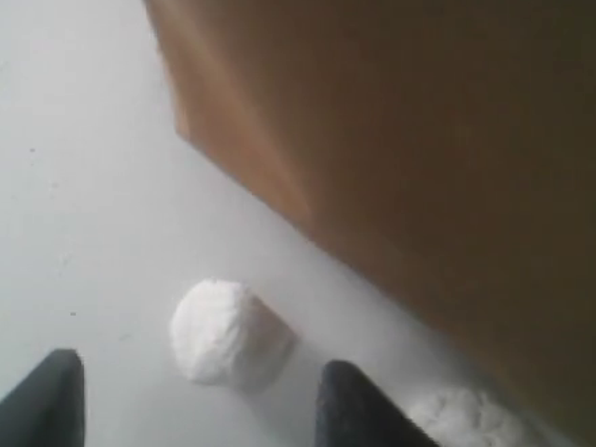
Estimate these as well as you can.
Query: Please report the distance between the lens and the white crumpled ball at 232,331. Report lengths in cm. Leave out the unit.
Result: 12.6
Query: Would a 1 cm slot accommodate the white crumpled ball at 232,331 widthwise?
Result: no
